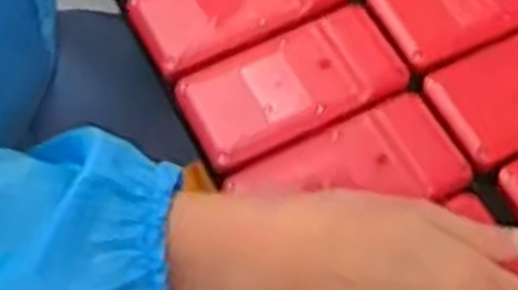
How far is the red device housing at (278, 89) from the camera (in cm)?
54.2
